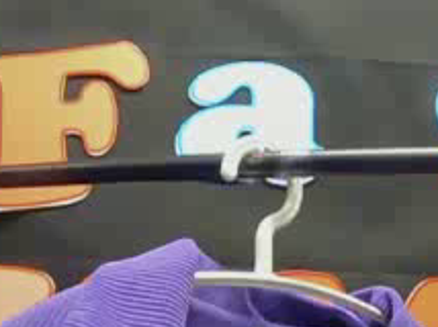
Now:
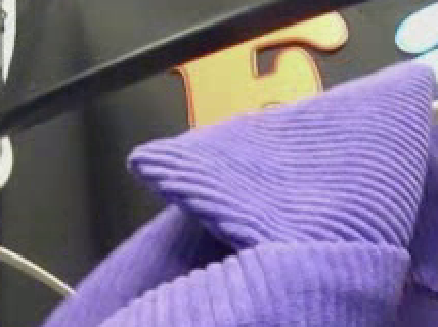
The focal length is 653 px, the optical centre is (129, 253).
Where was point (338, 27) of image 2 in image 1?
[140, 65]
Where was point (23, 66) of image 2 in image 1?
out of view
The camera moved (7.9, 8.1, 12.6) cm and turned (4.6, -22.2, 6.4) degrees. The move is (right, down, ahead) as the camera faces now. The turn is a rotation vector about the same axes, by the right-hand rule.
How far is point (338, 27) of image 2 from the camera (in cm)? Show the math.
In image 1: (140, 65)
Lens distortion: too large to triangulate
Estimated depth ≈ 82.1 cm
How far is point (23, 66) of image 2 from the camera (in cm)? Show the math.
In image 1: out of view, so can't triangulate
Estimated depth ≈ 112.6 cm
